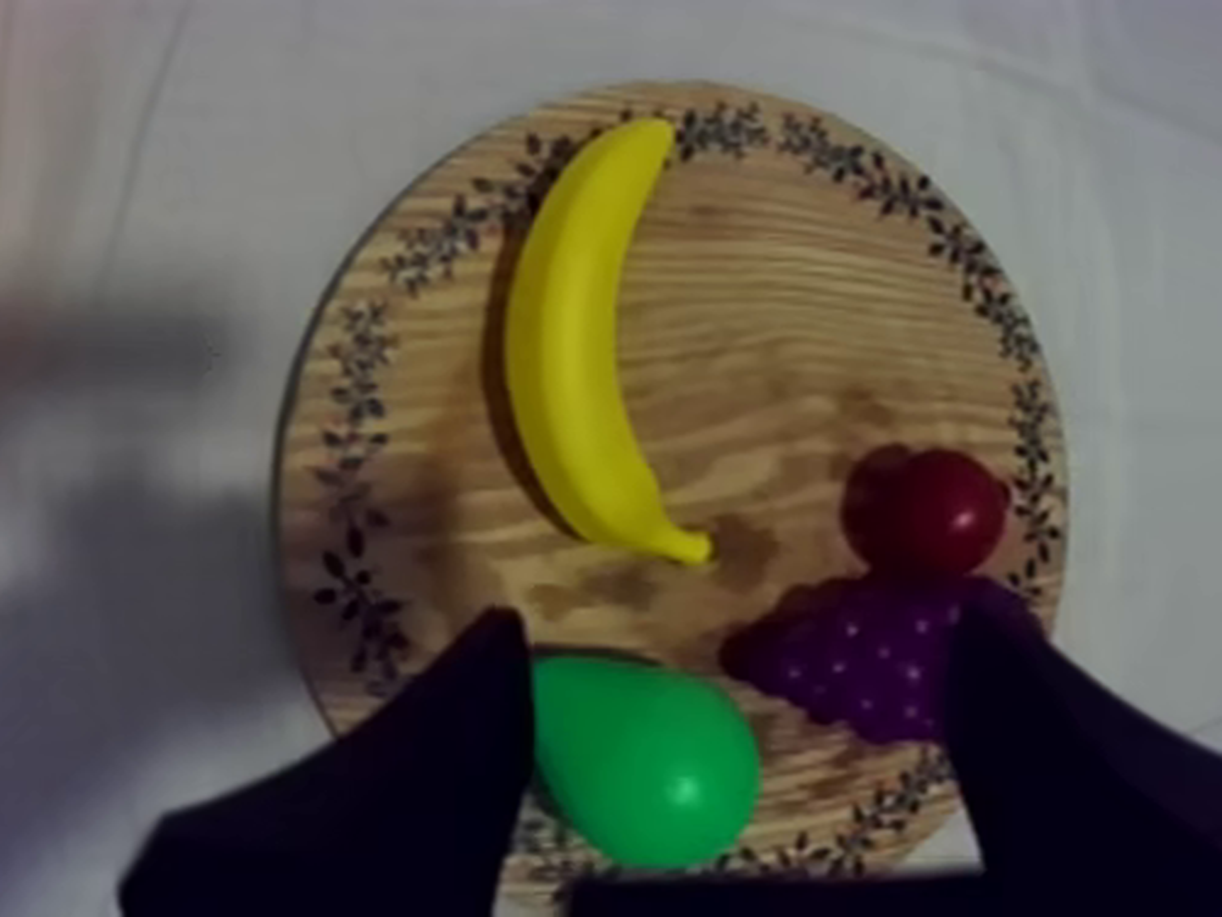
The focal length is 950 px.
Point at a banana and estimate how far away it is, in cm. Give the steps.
Location: (589, 467)
Edge pixels: (579, 152), (616, 546)
Apparent size = sqrt((616 - 579)**2 + (546 - 152)**2) = 396 px
Real size ~ 13.2 cm
Depth = focal length * real size / apparent size = 950 * 13.2 / 396 = 31.7 cm
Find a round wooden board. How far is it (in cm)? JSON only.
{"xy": [828, 340], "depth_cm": 37.8}
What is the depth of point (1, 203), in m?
0.244
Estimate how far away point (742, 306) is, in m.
0.361
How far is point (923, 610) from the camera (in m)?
0.342
